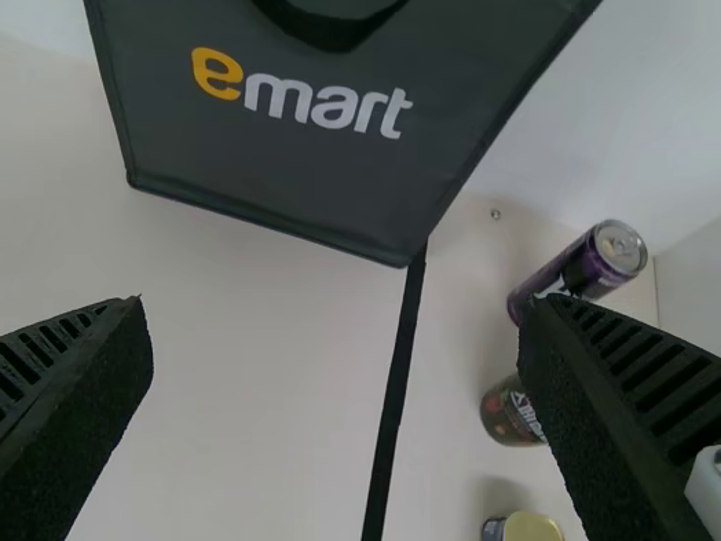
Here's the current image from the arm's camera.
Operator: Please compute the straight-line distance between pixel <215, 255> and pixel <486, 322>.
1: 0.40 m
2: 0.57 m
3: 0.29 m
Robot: 3
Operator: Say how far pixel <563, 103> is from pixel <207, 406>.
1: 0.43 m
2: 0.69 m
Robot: 1
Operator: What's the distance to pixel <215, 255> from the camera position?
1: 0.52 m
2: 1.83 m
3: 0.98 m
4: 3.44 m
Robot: 1
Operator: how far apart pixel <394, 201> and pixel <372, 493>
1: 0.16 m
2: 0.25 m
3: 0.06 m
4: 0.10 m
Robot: 2
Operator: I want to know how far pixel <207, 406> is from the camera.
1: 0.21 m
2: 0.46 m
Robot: 2
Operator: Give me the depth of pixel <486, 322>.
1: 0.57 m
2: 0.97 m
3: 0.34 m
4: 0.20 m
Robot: 1
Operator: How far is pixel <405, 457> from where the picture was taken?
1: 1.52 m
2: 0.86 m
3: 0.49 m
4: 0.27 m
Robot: 3
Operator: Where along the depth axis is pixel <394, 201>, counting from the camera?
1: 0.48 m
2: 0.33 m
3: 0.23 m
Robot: 1
